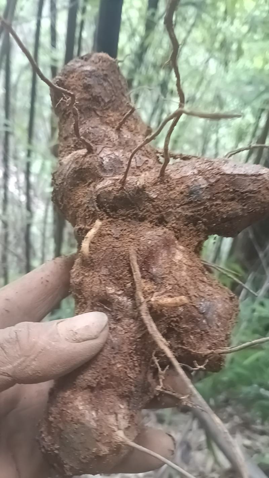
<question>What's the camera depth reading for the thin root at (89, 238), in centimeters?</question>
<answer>approximately 14.8 centimetres</answer>
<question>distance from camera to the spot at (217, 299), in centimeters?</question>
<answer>approximately 14.3 centimetres</answer>
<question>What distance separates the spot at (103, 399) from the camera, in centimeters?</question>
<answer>approximately 13.5 centimetres</answer>
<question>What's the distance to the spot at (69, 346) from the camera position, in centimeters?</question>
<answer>approximately 13.5 centimetres</answer>
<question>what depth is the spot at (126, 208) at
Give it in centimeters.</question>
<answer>approximately 15.4 centimetres</answer>
